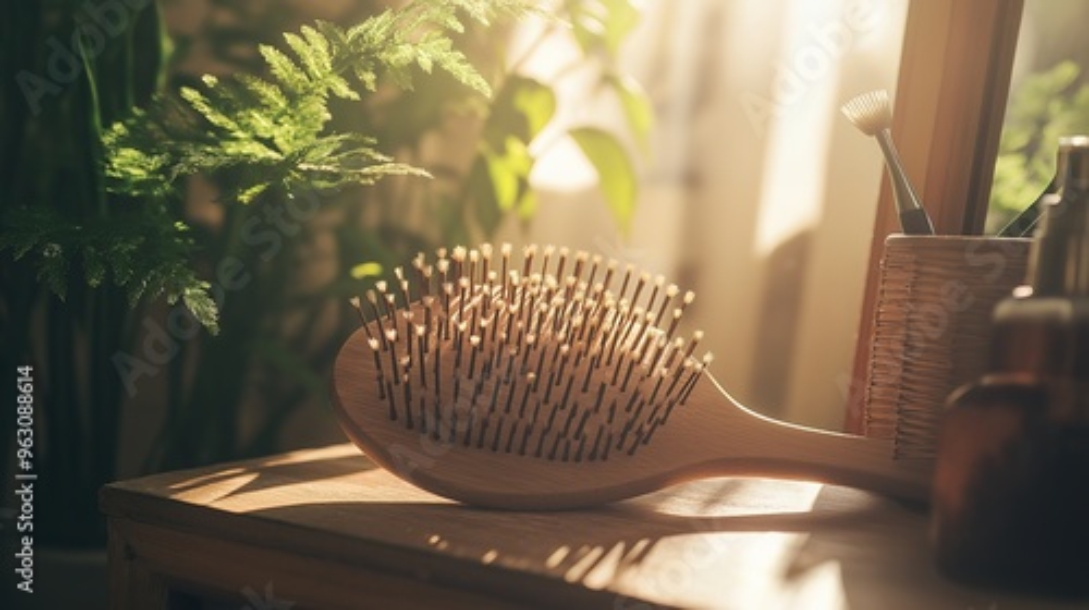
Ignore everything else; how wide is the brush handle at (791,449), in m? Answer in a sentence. It's about 0.020 metres across.
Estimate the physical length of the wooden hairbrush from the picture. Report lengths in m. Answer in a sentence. It comes to about 0.226 metres.
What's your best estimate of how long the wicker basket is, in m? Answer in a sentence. That's around 0.086 metres.
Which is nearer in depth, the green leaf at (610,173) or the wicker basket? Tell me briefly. The wicker basket, I think.
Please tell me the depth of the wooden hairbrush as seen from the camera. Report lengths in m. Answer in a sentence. Its depth is about 0.642 metres.
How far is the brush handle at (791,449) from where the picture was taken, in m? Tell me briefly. Roughly 0.637 metres.
